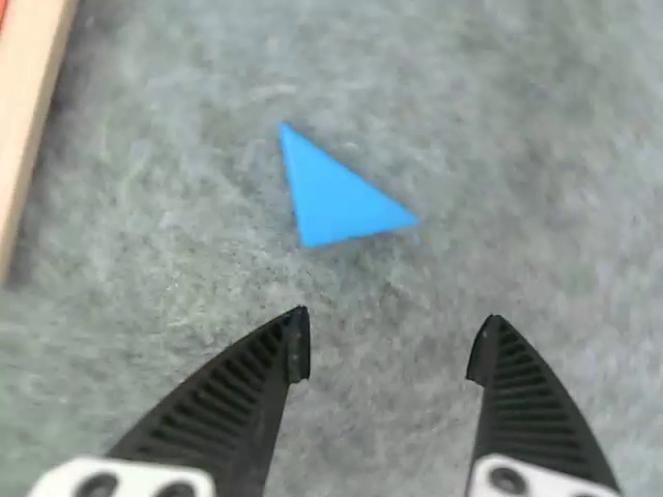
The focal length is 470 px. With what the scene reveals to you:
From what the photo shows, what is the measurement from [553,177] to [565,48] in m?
0.039

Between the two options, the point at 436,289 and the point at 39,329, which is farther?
the point at 436,289

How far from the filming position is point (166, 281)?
0.134m

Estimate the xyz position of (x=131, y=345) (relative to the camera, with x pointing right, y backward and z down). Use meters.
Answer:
(-0.061, -0.136, 0.028)

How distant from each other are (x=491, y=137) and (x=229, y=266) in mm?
89

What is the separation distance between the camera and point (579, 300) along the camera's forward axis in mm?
170

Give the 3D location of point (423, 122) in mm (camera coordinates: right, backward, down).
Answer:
(24, -138, -37)

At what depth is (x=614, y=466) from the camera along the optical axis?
19.7 centimetres

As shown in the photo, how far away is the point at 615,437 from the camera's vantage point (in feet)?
0.635

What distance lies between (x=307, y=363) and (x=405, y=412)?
6.0cm

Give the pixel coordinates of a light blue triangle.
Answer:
[332,198]

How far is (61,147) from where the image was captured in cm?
11.8

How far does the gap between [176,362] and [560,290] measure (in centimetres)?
13.2

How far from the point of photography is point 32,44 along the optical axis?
10.2cm

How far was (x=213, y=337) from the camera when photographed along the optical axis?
142 mm

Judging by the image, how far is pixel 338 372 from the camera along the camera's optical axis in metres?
0.155

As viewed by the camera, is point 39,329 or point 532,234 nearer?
point 39,329
